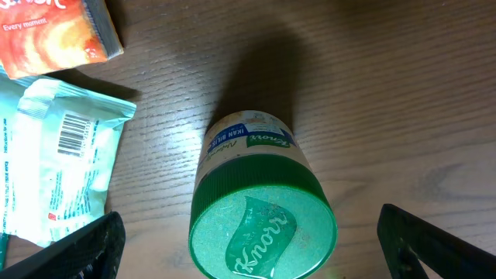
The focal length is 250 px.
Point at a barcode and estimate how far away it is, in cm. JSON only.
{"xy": [74, 129], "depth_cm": 14.2}
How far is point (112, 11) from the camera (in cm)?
13.8
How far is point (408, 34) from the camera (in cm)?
15.5
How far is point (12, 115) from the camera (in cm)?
13.5
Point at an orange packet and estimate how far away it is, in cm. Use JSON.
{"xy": [57, 32], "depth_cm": 11.5}
